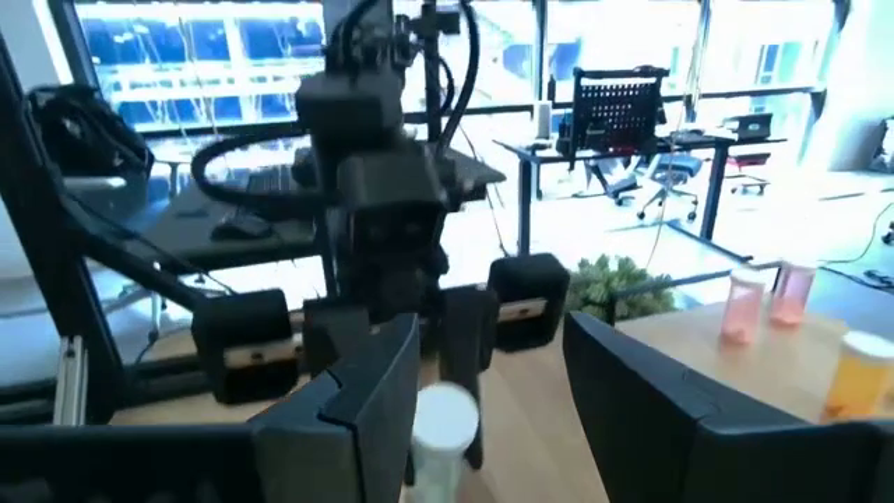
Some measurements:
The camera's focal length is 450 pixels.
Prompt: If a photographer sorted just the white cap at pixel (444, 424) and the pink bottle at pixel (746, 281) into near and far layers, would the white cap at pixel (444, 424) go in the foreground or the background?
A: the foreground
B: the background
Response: A

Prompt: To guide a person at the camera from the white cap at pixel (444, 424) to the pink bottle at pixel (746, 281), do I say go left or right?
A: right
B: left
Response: A

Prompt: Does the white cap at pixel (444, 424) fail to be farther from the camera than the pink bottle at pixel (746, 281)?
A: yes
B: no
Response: A

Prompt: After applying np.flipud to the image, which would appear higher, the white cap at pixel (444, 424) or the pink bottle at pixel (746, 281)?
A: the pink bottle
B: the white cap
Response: B

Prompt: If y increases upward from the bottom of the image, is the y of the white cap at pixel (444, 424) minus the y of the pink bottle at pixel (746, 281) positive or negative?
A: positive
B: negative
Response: B

